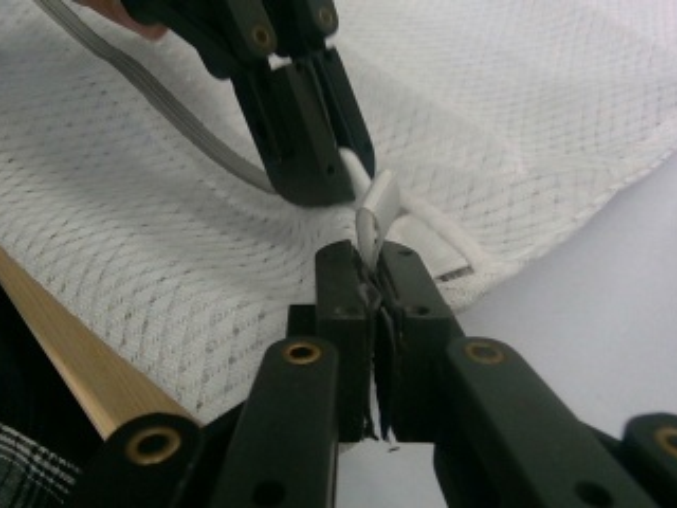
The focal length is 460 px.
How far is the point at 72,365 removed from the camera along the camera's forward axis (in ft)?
0.545

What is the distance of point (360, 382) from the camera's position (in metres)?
0.078

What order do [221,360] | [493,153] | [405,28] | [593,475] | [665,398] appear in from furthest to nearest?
[405,28], [493,153], [665,398], [221,360], [593,475]

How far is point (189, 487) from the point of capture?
5.1 centimetres

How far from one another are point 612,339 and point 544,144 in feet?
0.295

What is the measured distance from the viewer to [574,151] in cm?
20.8

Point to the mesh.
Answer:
(195, 255)

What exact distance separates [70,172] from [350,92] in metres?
0.126

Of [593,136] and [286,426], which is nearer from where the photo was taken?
[286,426]

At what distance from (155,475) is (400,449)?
0.378 ft

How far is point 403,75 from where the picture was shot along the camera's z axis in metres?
0.230

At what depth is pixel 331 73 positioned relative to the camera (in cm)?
12.6

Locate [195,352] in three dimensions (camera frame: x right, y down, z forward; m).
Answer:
(-0.037, 0.025, 0.118)

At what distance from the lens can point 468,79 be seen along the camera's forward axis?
0.775 feet

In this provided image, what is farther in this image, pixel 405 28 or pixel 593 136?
pixel 405 28

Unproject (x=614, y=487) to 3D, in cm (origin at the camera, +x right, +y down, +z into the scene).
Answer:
(2.8, 2.4, 4.8)

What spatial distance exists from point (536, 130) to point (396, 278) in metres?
0.165

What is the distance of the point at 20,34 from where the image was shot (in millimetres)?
222
